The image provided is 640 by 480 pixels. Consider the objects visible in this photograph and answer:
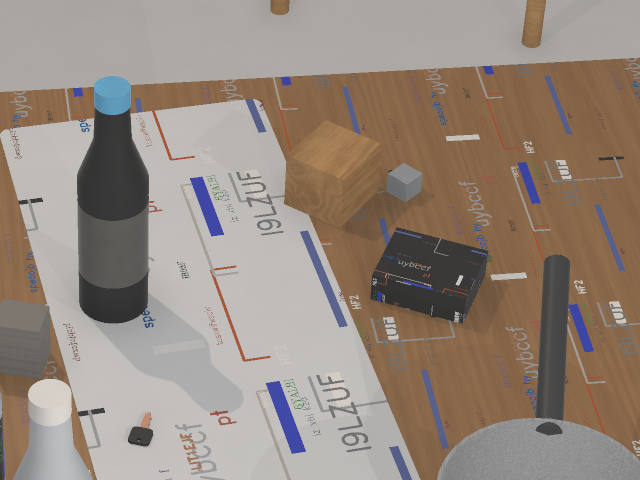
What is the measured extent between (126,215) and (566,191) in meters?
0.464

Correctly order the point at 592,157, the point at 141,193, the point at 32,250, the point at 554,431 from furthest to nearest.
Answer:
1. the point at 592,157
2. the point at 32,250
3. the point at 141,193
4. the point at 554,431

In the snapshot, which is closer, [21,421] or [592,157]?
[21,421]

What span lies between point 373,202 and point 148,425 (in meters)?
0.360

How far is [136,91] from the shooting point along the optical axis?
2.336 metres

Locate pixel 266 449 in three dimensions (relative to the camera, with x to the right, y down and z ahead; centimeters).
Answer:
(-4.4, 17.1, 196.9)

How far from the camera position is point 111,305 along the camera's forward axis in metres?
2.063

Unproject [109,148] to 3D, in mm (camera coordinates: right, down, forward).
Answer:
(-172, -75, 1972)

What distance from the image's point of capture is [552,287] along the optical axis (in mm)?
1961

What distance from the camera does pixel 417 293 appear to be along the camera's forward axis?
82.51 inches

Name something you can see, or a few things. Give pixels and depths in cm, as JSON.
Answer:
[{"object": "block", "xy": [24, 338], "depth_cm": 199.4}, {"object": "key", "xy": [141, 432], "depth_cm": 197.2}]

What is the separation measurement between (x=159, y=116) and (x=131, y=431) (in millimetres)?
432

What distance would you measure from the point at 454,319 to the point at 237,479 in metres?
0.272

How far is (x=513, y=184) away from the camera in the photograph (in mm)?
2254

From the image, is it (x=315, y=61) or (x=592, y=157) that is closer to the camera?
(x=592, y=157)

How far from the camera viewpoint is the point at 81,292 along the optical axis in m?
2.076

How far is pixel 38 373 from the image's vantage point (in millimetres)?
2016

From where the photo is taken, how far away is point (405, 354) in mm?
2067
